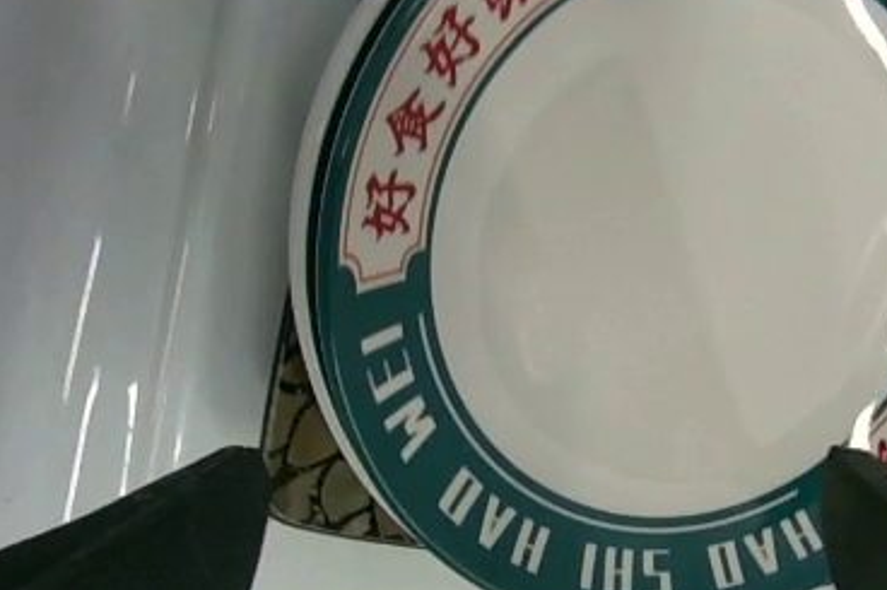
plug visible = N
